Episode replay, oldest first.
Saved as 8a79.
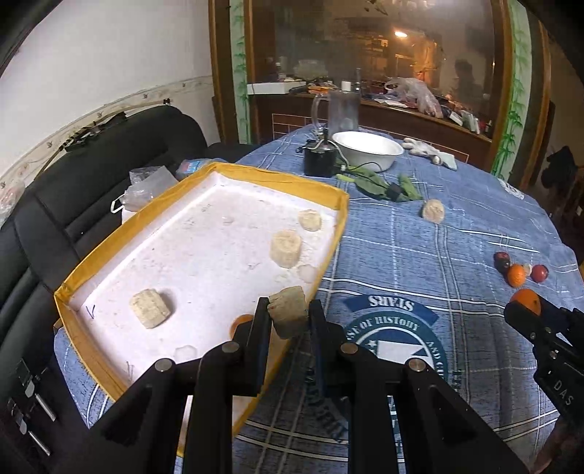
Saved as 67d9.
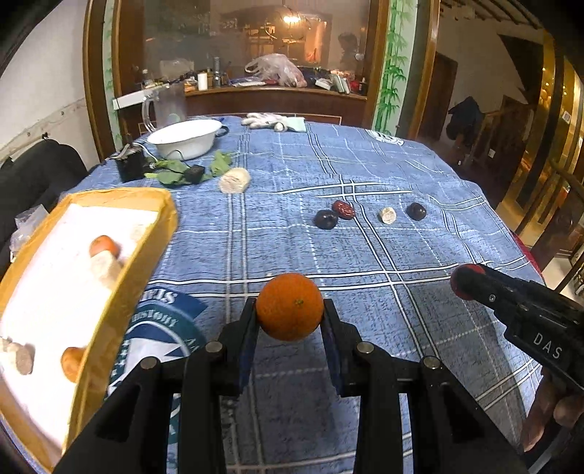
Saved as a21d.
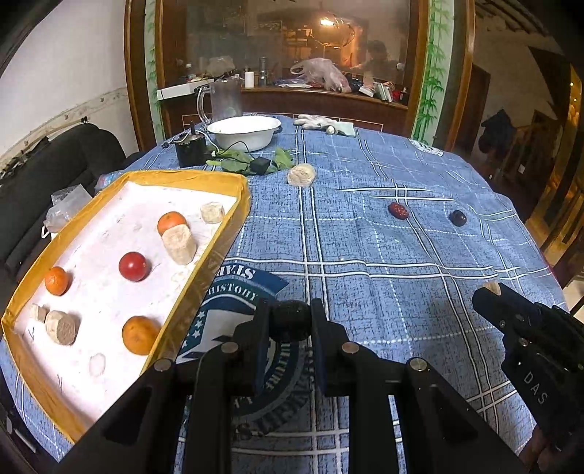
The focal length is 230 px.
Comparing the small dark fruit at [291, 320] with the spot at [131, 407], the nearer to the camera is the spot at [131, 407].
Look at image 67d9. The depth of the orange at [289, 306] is 10 cm.
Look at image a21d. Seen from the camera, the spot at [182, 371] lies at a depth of 6 cm.
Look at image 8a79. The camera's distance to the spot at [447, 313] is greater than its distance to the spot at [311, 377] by 3 cm.
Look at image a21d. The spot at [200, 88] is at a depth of 43 cm.
